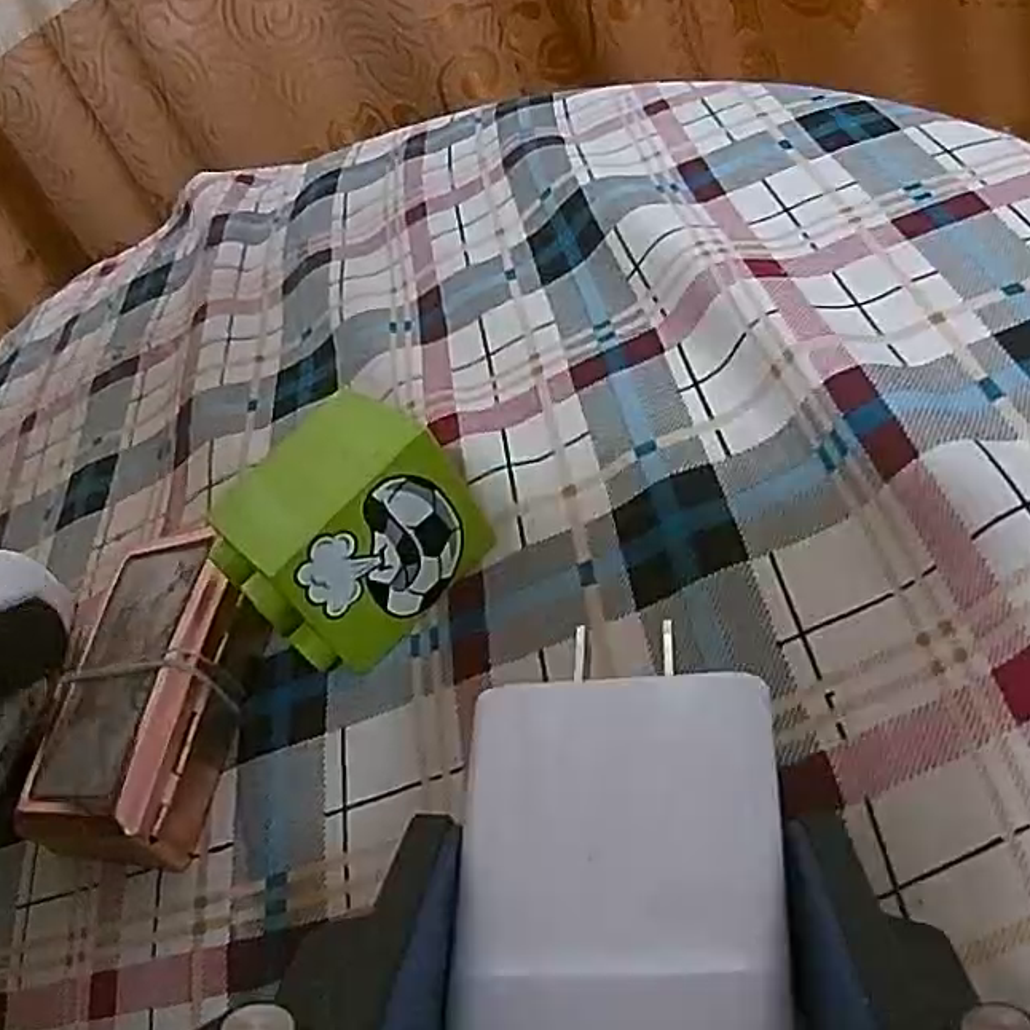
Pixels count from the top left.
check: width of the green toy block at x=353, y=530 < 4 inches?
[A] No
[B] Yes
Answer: B
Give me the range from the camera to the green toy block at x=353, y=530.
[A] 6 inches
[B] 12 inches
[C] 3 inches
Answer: A
